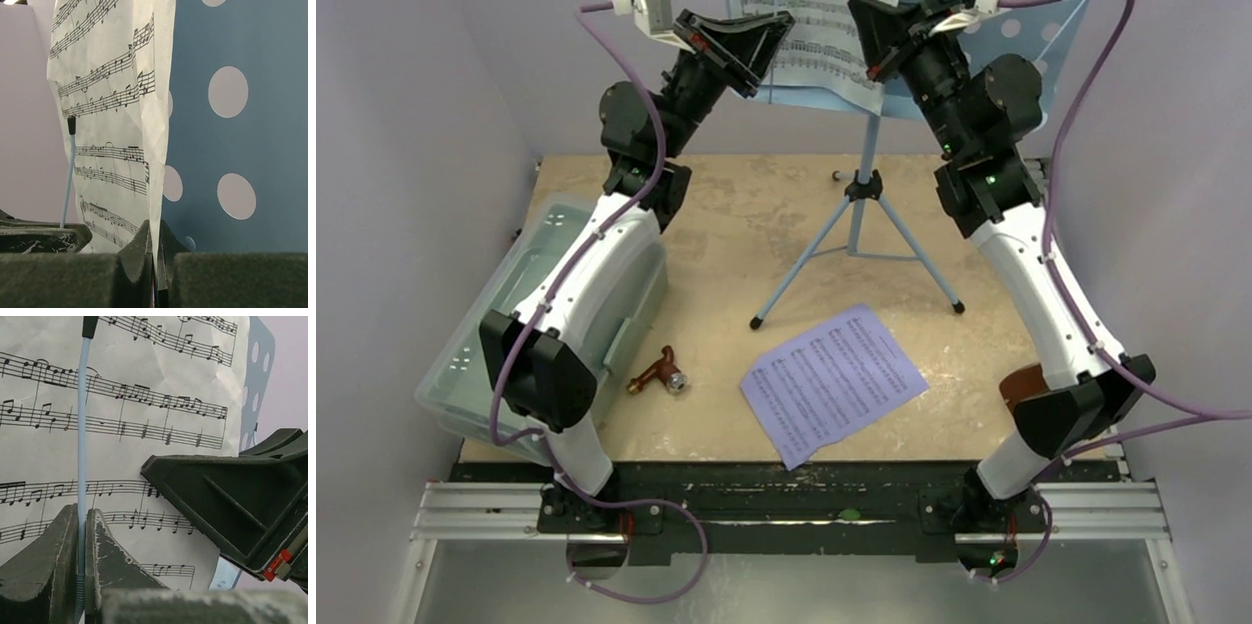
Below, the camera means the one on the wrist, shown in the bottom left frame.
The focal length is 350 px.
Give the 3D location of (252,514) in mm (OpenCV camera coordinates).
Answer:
(57, 26, 223)

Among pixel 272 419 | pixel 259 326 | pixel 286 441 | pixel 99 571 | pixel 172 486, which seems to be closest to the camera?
pixel 99 571

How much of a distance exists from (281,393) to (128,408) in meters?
0.544

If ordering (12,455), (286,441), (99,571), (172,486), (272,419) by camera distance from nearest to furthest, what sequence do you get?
(99,571) < (12,455) < (172,486) < (286,441) < (272,419)

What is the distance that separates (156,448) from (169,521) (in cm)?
4.8

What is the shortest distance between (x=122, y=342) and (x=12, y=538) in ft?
0.351

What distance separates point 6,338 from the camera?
0.130m

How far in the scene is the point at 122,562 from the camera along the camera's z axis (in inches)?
3.46

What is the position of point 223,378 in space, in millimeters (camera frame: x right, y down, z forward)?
(43, -57, 227)

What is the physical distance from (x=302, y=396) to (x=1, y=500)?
2.035 feet

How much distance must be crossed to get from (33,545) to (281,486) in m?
0.173

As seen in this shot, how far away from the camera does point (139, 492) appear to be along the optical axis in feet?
0.676

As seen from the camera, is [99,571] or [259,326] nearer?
[99,571]

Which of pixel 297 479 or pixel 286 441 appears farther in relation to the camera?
pixel 286 441

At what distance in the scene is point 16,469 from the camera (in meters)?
0.147

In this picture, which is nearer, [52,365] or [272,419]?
[52,365]

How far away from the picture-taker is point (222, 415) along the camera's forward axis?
0.232 metres

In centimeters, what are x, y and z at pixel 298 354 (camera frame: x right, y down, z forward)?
(24.9, -20.3, 65.0)

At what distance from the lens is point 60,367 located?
15.1 cm

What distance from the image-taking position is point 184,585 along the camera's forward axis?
243mm

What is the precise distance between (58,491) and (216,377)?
0.122 meters

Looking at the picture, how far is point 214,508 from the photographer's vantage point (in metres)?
0.216

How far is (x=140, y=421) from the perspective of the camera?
0.636ft
